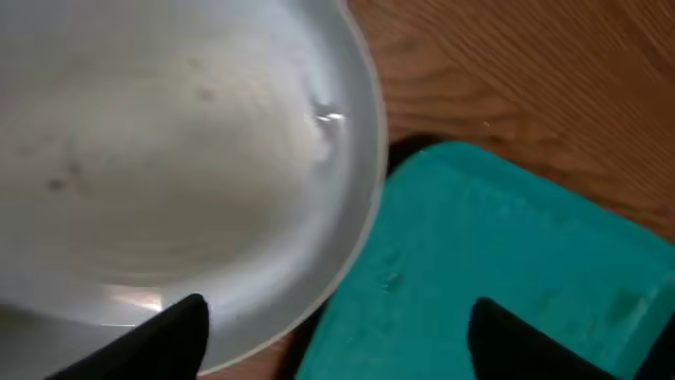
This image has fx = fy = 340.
How far from the camera would you say the plate at column 180, row 158 is?
Options: 144 millimeters | 228 millimeters
144 millimeters
Which one is farther, camera-wise: the point at column 635, row 122 or the point at column 122, row 215?
Options: the point at column 122, row 215 | the point at column 635, row 122
the point at column 635, row 122
Guess how far the point at column 399, row 214 is from the lens.
Options: 775 millimeters | 398 millimeters | 105 millimeters | 204 millimeters
204 millimeters
Calculate the distance from the point at column 200, row 17 to the point at column 134, row 246.
Options: 54 millimeters | 98 millimeters
98 millimeters
Which is at less depth: the point at column 569, row 328 or the point at column 200, row 17?
Options: the point at column 200, row 17 | the point at column 569, row 328
the point at column 200, row 17
distance from camera to the point at column 282, row 63?
Options: 140 millimeters | 273 millimeters
140 millimeters
distance from the plate at column 180, row 158 to the point at column 122, row 215?
Options: 67 millimeters | 33 millimeters
33 millimeters
How far off is the point at column 399, row 214 from the point at column 569, row 328?
Options: 513 millimeters | 250 millimeters
250 millimeters
